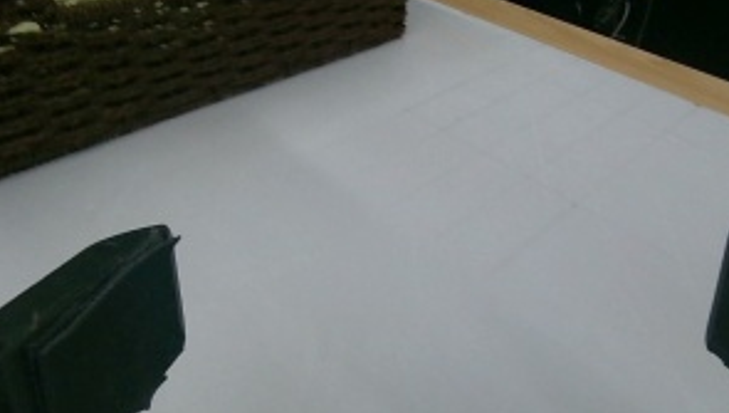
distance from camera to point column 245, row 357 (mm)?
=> 196
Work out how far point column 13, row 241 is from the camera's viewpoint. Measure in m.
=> 0.244
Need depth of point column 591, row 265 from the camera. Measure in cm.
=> 22.9
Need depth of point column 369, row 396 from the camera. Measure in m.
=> 0.183
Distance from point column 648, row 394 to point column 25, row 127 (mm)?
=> 297
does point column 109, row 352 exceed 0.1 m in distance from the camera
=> No.
